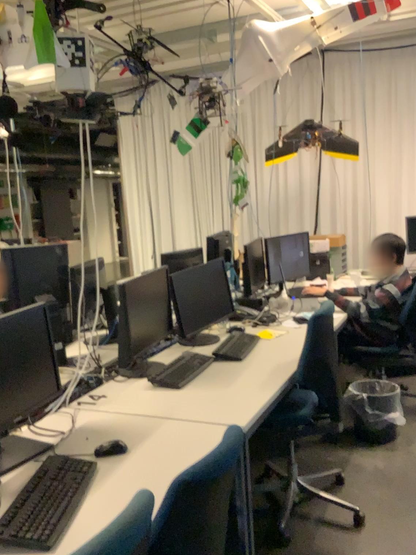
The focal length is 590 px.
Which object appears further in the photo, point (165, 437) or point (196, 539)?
point (165, 437)

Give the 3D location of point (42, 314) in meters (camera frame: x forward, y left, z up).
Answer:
(2.17, 0.62, -0.14)

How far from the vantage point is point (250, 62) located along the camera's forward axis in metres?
4.16

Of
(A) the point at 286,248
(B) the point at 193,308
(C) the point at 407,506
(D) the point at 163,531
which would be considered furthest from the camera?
(A) the point at 286,248

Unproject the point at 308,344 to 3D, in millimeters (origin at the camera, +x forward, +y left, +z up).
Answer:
(2658, -454, -304)

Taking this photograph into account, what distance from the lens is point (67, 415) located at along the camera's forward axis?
7.56 feet

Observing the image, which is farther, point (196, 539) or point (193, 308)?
point (193, 308)

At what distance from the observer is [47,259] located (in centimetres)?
295

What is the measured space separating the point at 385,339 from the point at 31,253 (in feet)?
7.75

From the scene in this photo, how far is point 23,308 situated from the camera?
6.93 ft

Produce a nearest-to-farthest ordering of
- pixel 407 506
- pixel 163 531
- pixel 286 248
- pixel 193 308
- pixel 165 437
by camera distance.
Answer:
pixel 163 531 → pixel 165 437 → pixel 407 506 → pixel 193 308 → pixel 286 248

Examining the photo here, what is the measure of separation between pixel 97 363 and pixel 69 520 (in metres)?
1.41

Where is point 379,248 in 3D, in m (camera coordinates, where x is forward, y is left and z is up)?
(4.08, -1.18, 0.20)

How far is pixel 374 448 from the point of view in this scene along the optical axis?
3498 millimetres

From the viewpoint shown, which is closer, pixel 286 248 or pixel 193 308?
pixel 193 308

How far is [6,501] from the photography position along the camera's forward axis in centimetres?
164

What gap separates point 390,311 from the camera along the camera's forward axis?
3.90 meters

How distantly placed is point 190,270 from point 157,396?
99 cm

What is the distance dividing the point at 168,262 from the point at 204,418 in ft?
4.49

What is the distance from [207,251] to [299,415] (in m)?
2.12

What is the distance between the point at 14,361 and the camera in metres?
2.00

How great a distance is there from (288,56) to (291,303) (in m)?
1.81

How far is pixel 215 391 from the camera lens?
99.9 inches
